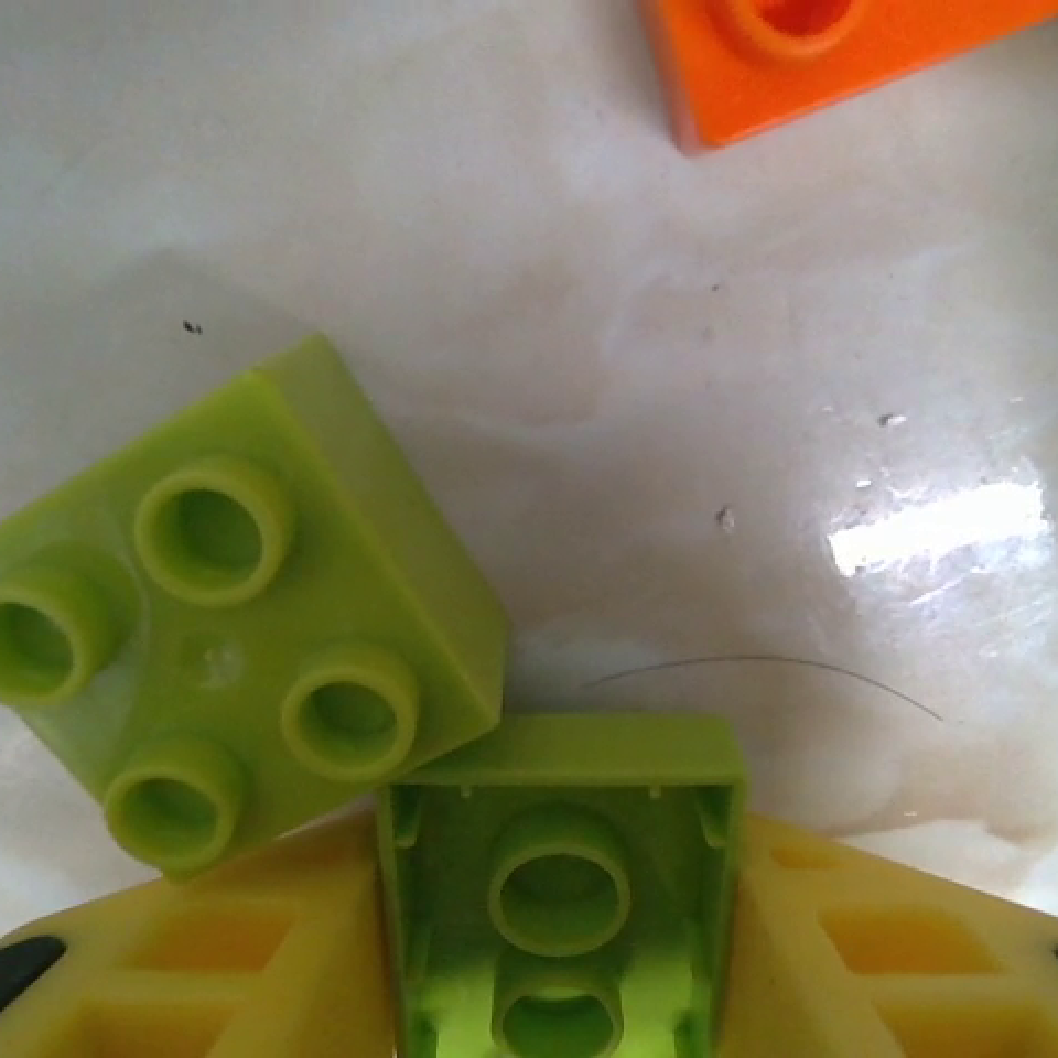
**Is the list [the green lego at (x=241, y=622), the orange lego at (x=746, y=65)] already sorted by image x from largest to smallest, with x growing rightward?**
no

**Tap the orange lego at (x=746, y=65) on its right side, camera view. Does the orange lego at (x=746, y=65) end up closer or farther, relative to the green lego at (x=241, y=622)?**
closer

